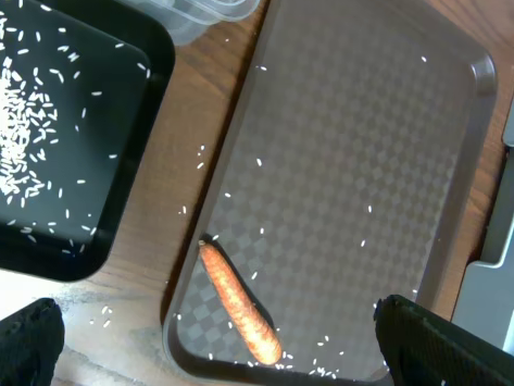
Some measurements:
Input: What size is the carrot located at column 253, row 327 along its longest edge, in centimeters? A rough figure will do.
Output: 13 cm
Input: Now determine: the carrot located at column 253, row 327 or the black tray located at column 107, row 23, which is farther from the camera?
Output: the carrot
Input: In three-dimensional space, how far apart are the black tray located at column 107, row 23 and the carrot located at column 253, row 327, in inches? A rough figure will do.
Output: 10 in
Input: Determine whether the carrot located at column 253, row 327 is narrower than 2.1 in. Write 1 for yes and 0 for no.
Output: 1
